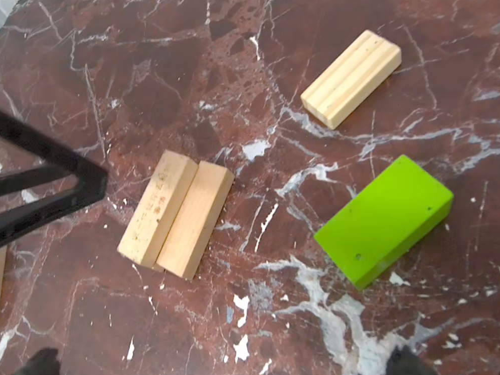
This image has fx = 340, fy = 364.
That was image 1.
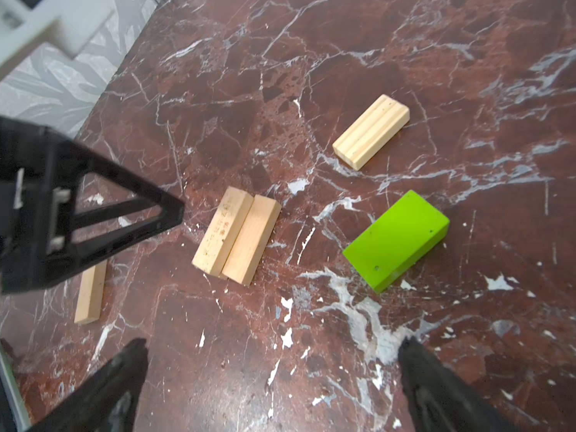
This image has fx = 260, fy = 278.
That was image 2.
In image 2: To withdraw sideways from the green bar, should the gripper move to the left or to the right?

Left.

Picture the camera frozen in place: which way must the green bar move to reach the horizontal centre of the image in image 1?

Left.

